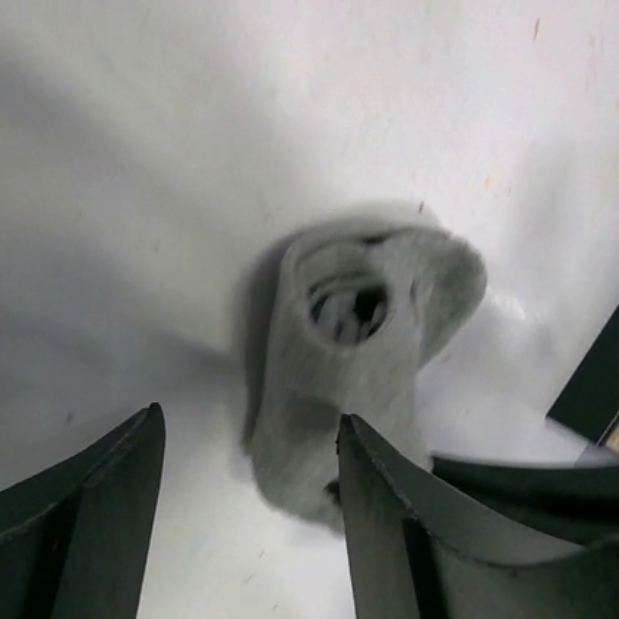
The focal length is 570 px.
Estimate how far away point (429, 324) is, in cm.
20.7
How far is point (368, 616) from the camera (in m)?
0.103
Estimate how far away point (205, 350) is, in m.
0.172
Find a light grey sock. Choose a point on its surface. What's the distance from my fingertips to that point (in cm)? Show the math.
Where the fingertips would meet: at (250, 423), depth: about 14.9 cm
Light grey sock: at (370, 303), depth: about 17.3 cm
Forward = object depth - fingertip depth = 17.3 - 14.9 = 2.4 cm
Right of the fingertips: about 3.5 cm
Down from the fingertips: about -3.3 cm
Straight-line distance = sqrt(forward^2 + right^2 + down^2) = sqrt(2.4^2 + 3.5^2 + (-3.3)^2) = 5.4 cm
